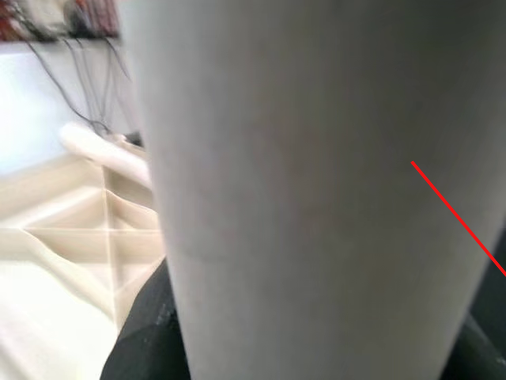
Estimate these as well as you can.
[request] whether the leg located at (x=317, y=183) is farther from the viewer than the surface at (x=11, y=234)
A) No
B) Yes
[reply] A
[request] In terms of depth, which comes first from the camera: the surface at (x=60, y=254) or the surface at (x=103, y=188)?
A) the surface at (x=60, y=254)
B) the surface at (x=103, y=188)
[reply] A
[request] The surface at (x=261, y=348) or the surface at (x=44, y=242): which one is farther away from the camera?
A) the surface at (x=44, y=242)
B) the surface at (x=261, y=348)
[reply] A
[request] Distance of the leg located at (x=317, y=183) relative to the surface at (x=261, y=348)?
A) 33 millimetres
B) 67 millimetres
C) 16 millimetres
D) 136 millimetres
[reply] A
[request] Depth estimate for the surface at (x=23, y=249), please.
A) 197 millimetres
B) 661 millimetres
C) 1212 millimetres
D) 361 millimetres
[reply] D
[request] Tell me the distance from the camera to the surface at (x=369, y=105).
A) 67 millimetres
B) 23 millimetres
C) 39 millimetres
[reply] C
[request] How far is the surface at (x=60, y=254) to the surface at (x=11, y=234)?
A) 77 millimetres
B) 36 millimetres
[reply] A
